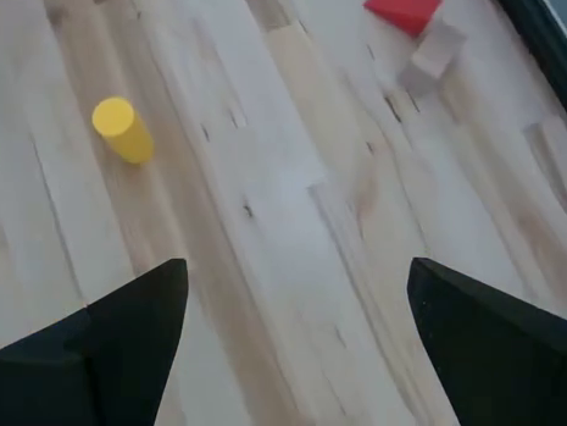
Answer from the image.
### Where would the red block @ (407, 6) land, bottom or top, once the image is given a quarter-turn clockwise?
Bottom

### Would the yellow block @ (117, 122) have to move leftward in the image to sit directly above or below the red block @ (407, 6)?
No

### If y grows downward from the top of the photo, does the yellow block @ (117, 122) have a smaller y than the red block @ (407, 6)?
No

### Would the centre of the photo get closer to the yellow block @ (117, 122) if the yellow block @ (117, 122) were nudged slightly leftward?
No

